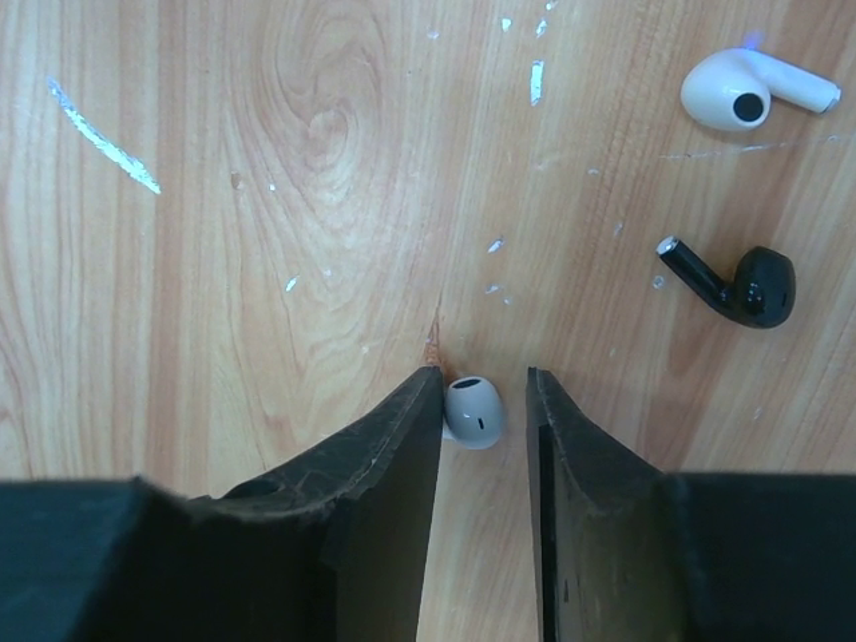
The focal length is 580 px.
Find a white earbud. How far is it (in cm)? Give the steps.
Position in the image: (730, 86)
Endpoints: (681, 89), (839, 89)
Apparent size = 839 - 681 = 158 px
Real size ≈ 3.2 cm
Distance = focal length × real size / apparent size = 580 × 3.2 / 158 = 11.7 cm
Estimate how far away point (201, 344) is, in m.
0.16
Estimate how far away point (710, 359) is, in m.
0.14
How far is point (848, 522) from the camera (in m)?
0.03
